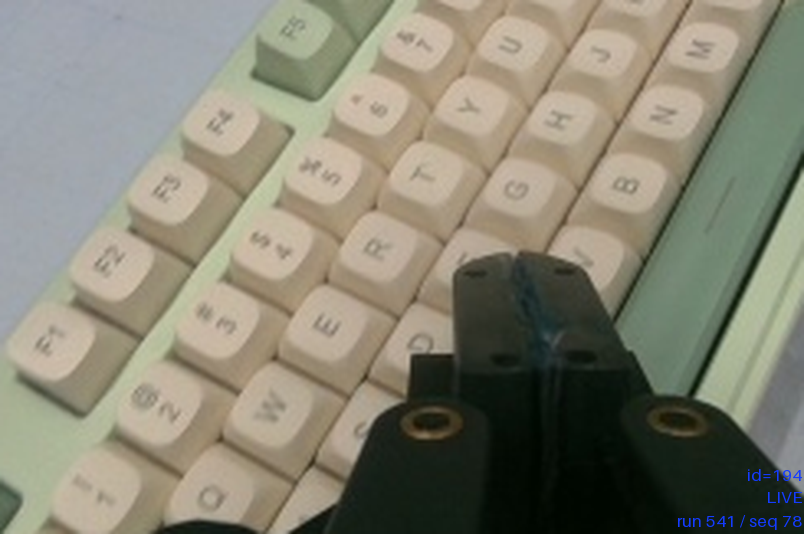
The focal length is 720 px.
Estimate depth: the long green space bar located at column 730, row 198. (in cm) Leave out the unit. 13.6
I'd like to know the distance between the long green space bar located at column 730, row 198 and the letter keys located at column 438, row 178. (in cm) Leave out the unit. 5.8
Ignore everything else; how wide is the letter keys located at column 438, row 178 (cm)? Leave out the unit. 1.7
